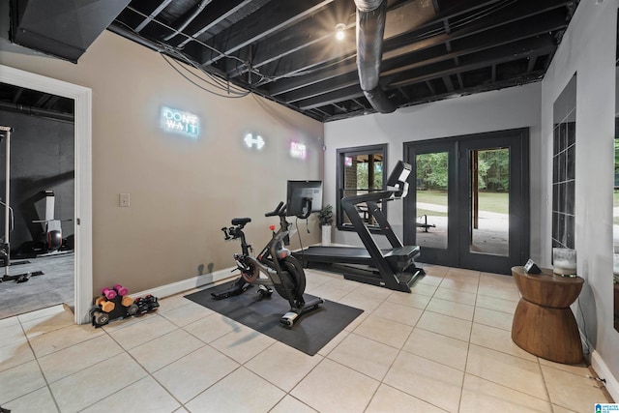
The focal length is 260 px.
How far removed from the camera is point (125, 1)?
191cm

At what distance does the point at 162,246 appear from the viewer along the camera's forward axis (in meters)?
3.29

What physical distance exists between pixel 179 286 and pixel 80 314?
3.30ft

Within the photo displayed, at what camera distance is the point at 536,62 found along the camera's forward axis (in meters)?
3.87

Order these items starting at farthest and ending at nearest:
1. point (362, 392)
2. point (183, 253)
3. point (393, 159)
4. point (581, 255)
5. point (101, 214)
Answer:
point (393, 159) > point (183, 253) > point (101, 214) > point (581, 255) > point (362, 392)

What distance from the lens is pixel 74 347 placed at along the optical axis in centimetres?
221

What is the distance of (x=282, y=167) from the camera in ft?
16.8

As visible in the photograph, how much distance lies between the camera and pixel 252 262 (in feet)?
10.5

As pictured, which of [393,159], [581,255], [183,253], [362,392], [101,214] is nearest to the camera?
[362,392]

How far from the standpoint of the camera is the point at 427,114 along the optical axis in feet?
16.2

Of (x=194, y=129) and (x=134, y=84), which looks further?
(x=194, y=129)

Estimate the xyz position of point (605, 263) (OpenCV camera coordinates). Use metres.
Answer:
(2.11, 0.41, 1.83)

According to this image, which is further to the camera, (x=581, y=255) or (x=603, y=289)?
(x=581, y=255)

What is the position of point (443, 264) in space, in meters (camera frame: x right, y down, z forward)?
(2.50, 1.08, 4.80)

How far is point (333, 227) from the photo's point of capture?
6281mm

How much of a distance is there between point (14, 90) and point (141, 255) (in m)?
4.39

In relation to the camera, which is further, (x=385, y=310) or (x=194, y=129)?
(x=194, y=129)

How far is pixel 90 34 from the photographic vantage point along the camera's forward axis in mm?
2168

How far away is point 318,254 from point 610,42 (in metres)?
3.88

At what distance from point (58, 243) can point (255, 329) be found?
219 inches

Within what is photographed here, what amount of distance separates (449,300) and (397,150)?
3117mm

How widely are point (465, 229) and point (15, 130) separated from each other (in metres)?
8.99

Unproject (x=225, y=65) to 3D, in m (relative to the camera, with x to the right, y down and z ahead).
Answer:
(-1.28, -2.16, 3.93)
